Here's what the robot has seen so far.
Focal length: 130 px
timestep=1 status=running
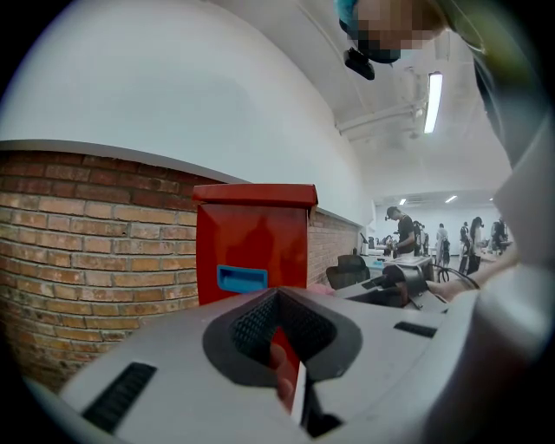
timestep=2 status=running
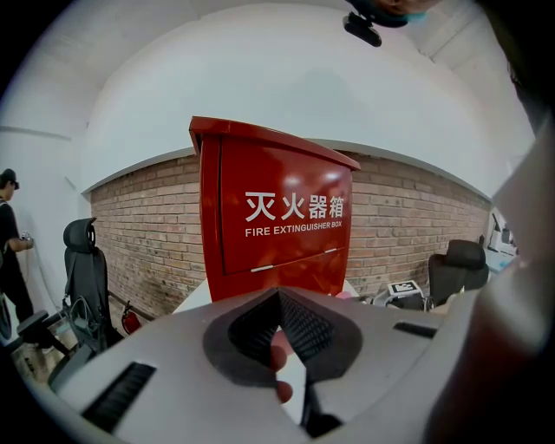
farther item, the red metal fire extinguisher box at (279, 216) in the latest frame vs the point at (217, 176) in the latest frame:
the red metal fire extinguisher box at (279, 216) in the latest frame
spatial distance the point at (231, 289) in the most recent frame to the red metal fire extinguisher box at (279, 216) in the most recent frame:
137 mm
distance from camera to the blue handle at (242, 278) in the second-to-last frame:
177 mm
